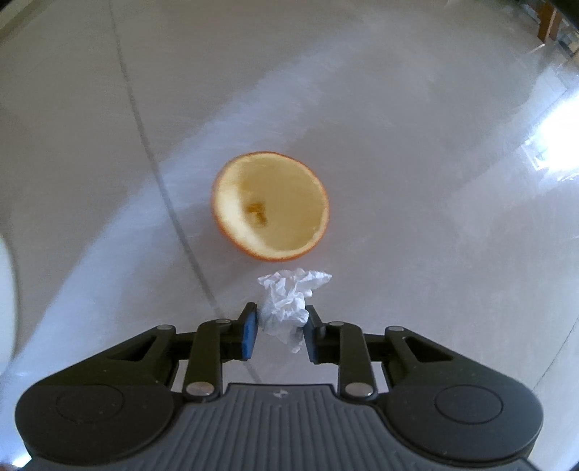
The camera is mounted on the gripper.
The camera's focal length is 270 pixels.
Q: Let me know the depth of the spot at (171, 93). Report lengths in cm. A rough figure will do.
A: 24 centimeters
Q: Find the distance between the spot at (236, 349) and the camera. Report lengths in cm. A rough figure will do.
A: 10 centimeters
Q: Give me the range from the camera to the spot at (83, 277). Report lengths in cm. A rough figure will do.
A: 20 centimeters
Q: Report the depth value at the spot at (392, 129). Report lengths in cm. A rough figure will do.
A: 23 centimeters
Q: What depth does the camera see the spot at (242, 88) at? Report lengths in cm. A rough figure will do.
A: 24 centimeters
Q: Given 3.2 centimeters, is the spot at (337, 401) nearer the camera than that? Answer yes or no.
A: no
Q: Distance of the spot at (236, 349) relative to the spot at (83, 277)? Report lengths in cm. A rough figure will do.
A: 20 centimeters
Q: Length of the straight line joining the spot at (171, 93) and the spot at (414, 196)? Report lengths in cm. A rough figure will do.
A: 27 centimeters
